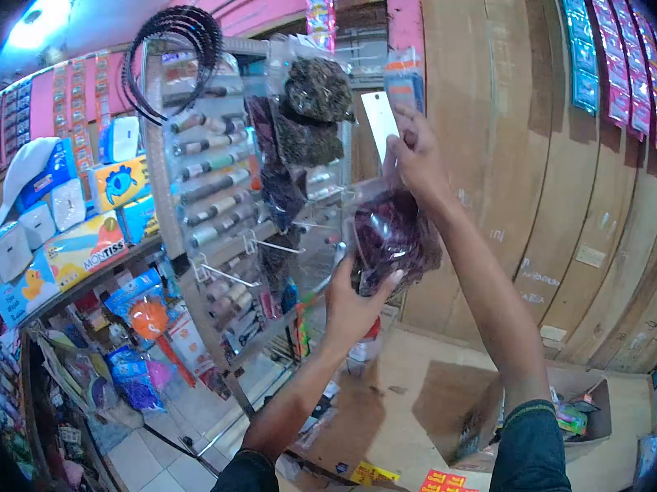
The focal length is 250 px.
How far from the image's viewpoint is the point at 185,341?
76.6 cm

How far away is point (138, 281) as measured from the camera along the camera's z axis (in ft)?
1.634

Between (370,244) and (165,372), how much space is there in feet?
2.503

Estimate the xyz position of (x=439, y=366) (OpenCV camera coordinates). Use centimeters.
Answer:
(39.5, 42.9, 76.0)

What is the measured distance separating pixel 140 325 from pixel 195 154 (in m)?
0.477

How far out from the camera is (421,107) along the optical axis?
474 mm

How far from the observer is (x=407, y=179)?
0.276 meters

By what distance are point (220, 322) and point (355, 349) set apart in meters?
0.378

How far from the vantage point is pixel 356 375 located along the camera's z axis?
73.5cm

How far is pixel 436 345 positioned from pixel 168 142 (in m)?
1.111

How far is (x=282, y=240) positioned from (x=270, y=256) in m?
0.046

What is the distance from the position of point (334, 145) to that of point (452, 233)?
0.929 feet

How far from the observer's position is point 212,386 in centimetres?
88.9

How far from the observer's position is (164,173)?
293 millimetres

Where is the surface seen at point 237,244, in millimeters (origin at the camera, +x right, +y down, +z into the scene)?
(-183, -4, 484)

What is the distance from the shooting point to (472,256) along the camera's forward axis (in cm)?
25.1

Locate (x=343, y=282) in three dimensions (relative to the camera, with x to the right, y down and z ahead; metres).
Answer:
(0.020, 0.049, 0.333)

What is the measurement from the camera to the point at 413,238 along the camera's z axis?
0.317 m
